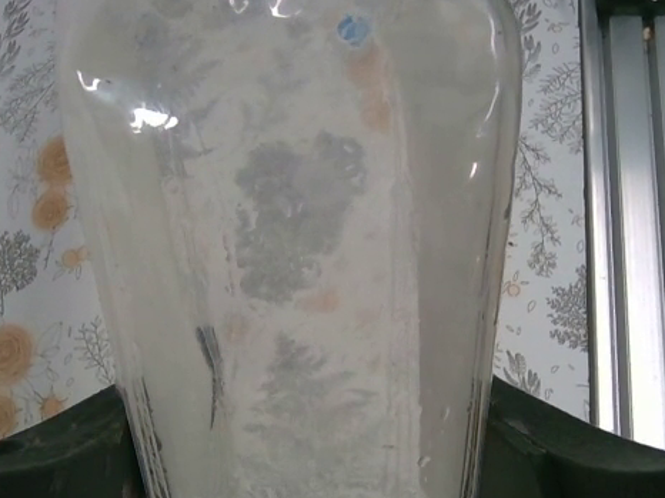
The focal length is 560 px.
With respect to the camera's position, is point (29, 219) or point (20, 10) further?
point (20, 10)

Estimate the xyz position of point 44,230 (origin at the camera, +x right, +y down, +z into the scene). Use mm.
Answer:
(-208, -13, 397)

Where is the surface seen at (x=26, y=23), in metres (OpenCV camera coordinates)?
(-0.253, -0.186, 0.459)

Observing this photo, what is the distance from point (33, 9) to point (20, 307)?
0.839 ft

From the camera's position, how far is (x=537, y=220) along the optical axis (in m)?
0.366

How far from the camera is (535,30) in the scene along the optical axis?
411 millimetres

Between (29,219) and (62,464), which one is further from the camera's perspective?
(29,219)

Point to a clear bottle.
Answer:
(293, 246)

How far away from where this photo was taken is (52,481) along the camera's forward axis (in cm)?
5.9

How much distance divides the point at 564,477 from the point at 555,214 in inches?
13.22

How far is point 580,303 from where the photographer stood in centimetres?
34.7

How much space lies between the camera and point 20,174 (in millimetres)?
414

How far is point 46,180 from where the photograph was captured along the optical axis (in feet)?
1.345

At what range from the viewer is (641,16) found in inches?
16.09

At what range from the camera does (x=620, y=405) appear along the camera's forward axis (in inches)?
12.86

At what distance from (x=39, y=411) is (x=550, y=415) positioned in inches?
14.18

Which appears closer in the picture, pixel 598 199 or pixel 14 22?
pixel 598 199

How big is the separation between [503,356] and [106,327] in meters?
0.258
